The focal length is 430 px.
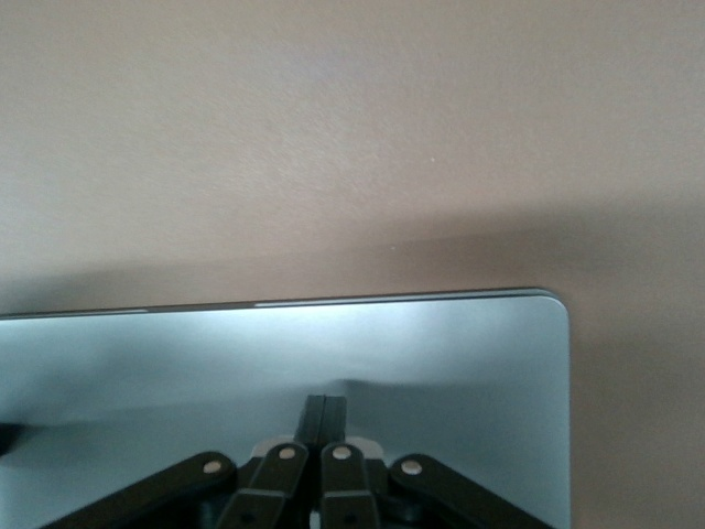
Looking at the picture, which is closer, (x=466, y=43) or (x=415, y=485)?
(x=415, y=485)

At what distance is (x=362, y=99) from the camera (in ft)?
0.562

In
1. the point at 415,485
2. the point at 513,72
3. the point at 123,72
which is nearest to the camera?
the point at 415,485

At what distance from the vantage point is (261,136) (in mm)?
180

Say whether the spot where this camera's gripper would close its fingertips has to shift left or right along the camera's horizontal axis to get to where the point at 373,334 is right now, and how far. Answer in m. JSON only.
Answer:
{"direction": "right", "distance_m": 0.019}

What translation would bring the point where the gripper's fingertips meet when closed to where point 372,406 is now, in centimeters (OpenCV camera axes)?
(1.8, 0.0, 1.9)

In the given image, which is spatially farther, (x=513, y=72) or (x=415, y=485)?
(x=513, y=72)

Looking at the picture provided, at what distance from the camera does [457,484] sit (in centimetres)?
10.2

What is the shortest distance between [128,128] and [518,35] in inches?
6.59

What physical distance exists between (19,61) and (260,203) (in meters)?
0.130

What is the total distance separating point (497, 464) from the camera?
17.9 cm

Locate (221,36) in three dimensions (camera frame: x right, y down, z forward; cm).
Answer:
(-5.6, -9.6, 17.6)

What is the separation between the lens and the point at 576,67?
0.518 ft

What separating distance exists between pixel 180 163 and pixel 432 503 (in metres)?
0.165

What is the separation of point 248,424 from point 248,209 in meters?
0.097

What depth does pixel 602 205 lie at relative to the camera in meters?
0.164

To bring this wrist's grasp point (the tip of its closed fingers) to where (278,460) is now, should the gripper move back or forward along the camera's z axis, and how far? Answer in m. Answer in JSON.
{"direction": "back", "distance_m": 0.050}

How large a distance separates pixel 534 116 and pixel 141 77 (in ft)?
0.543

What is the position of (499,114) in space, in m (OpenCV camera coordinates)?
(0.056, -0.059, 0.164)

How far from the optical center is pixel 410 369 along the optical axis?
17.8 cm

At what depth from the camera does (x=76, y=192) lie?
197 mm

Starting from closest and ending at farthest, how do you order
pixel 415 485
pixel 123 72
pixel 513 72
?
pixel 415 485
pixel 513 72
pixel 123 72

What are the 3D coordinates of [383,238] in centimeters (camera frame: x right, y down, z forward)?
(1.2, -1.2, 17.9)

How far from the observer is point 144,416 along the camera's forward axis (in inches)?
7.96

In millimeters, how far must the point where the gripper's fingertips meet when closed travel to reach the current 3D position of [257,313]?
55

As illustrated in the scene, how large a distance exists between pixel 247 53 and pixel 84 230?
11.2cm

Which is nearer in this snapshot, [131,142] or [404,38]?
[404,38]
